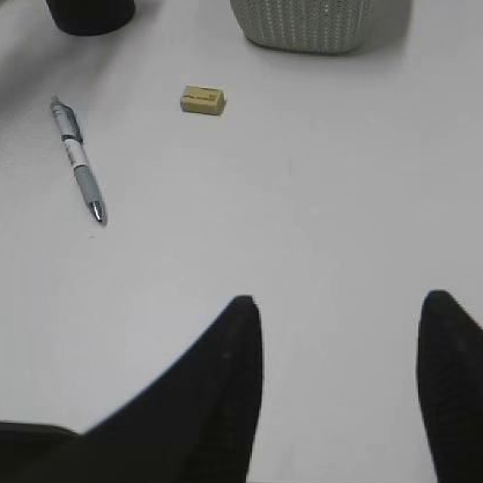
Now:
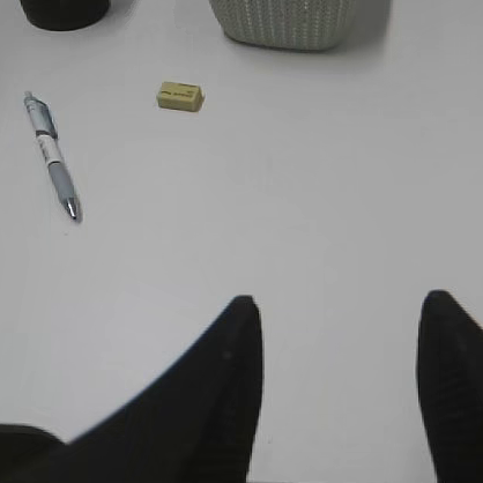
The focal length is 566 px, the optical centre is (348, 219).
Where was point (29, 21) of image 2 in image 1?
[57, 26]
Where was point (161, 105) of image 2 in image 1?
[184, 109]
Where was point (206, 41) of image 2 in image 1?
[228, 44]
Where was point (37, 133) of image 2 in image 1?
[63, 137]
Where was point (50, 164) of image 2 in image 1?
[76, 168]
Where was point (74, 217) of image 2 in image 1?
[99, 220]
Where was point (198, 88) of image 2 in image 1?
[220, 92]
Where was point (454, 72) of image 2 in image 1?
[475, 73]
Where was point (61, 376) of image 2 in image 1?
[86, 375]
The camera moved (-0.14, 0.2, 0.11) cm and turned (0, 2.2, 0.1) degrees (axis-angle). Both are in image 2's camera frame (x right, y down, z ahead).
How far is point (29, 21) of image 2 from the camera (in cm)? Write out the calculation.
Same point in image 1: (57, 26)
Lens distortion: small
Without the rotation = (57, 26) rotated by (0, -2.2, -0.1) degrees = (29, 23)
Disparity in y = 23 − 21 = 2 px, too small to triangulate
Depth ≈ 53.3 cm
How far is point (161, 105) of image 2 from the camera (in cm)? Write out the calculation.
Same point in image 1: (184, 109)
Lens distortion: small
Without the rotation = (184, 109) rotated by (0, -2.2, -0.1) degrees = (160, 108)
Disparity in y = 108 − 105 = 3 px, too small to triangulate
Depth ≈ 47.4 cm
